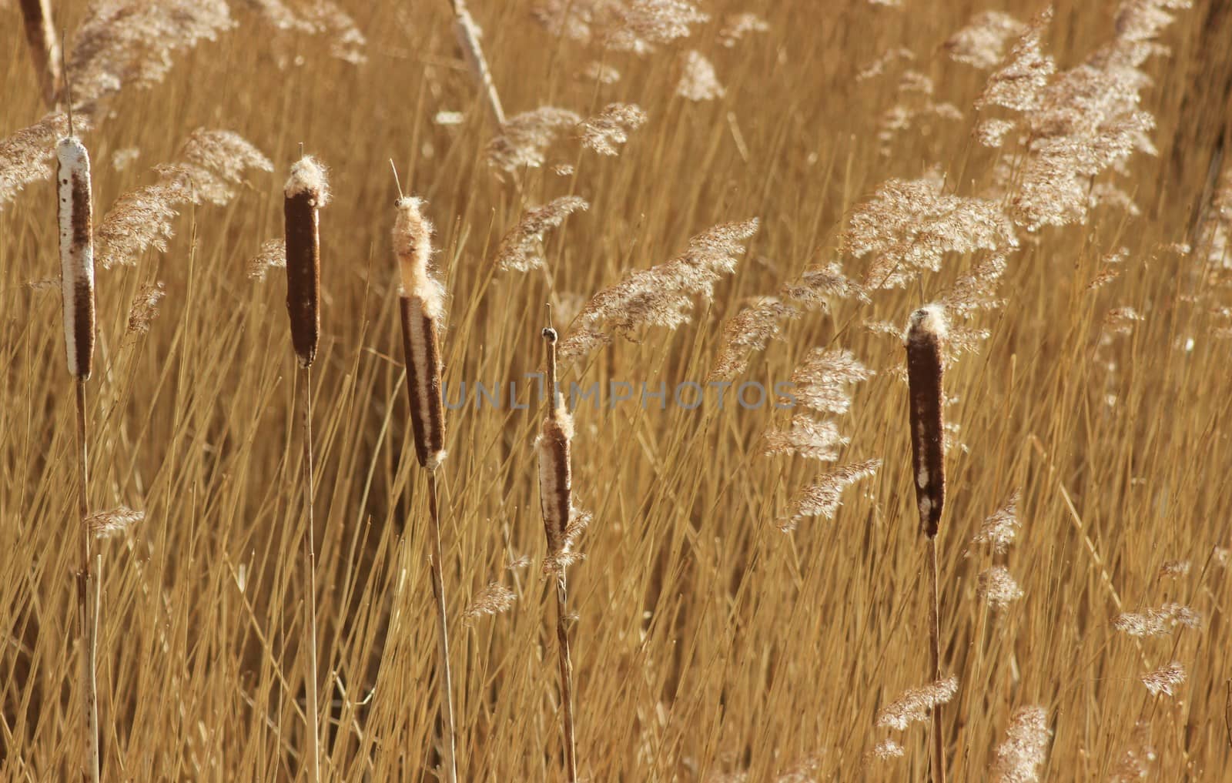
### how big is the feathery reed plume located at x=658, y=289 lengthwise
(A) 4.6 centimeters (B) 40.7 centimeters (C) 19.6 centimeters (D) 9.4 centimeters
C

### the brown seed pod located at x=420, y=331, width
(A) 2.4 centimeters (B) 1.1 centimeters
A

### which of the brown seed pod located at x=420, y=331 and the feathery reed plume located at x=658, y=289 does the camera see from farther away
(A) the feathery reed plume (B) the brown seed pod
A

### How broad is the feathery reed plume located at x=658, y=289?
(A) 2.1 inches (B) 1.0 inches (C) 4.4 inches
A

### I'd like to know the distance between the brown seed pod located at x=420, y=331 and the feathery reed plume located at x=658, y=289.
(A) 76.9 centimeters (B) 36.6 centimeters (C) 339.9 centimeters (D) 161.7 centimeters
B

